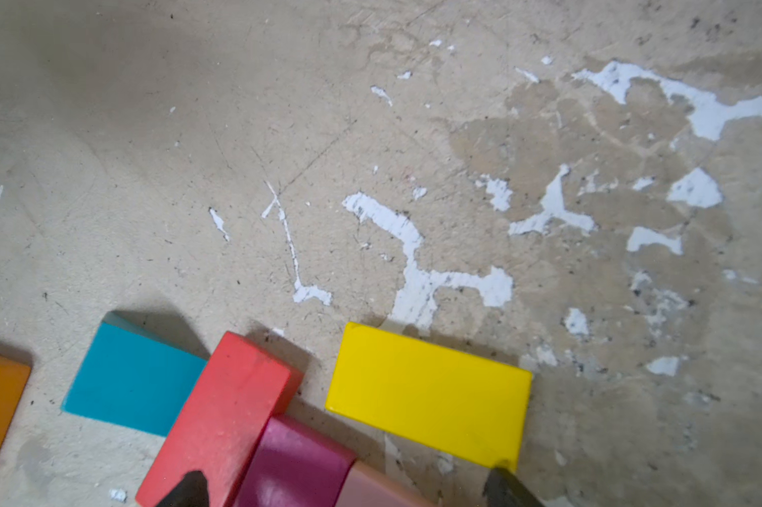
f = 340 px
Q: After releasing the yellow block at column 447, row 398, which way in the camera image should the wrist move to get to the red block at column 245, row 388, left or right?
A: left
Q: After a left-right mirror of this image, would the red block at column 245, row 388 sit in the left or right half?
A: right
